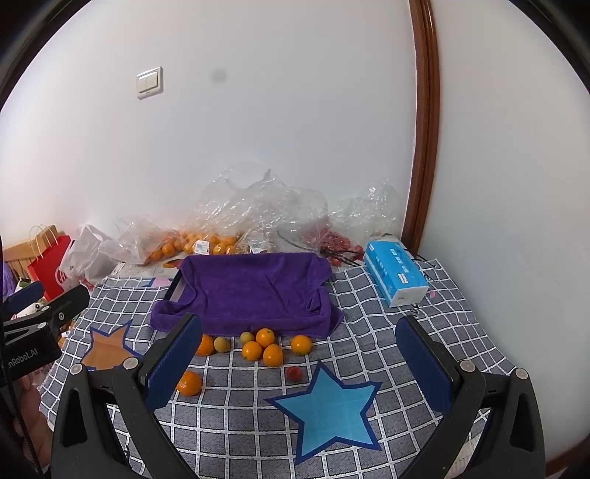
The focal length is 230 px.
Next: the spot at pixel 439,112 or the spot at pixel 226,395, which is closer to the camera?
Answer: the spot at pixel 226,395
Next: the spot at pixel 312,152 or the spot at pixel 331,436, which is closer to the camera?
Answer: the spot at pixel 331,436
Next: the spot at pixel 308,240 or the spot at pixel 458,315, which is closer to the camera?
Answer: the spot at pixel 458,315
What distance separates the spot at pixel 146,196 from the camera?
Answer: approximately 0.584 m
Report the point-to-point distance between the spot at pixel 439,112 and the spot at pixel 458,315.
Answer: approximately 0.543 m
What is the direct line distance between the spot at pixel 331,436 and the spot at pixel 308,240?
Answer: approximately 0.421 m
